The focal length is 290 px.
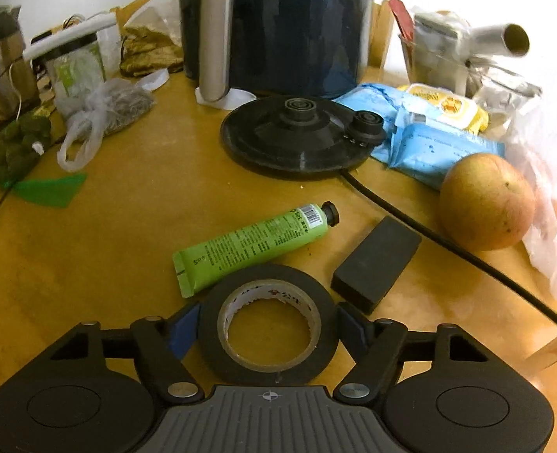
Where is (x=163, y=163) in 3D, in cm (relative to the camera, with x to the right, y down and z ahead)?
(-10.3, -5.7, 24.4)

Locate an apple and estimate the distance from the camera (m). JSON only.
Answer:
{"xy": [487, 202], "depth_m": 0.156}

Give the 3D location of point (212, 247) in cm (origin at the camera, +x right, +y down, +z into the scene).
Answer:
(-4.0, 1.3, 17.3)

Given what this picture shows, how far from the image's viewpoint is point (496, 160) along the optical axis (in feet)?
0.531

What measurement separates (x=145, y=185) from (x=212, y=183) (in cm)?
5.9

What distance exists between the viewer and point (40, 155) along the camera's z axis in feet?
0.867

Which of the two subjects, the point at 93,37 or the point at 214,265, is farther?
the point at 93,37

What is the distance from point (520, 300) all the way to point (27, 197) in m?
0.451

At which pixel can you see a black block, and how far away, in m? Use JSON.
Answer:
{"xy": [376, 263], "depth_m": 0.168}

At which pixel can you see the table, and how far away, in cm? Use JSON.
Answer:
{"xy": [124, 214], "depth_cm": 20.4}

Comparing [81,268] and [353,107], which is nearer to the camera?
[81,268]

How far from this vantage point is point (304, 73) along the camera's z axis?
11.69 inches

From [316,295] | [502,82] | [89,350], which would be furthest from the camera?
[502,82]

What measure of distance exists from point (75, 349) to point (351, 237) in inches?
6.74

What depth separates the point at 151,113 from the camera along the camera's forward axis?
12.47 inches

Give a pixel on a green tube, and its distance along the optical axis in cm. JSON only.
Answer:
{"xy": [253, 243], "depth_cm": 17.3}

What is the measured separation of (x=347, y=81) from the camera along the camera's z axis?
1.041 feet

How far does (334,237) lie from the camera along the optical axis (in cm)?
19.4

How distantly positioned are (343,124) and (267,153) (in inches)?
3.17

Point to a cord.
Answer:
[440, 239]

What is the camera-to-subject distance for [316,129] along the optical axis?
0.802ft

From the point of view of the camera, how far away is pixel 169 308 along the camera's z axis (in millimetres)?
157

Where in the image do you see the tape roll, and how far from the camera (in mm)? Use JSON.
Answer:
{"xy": [268, 321], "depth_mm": 157}
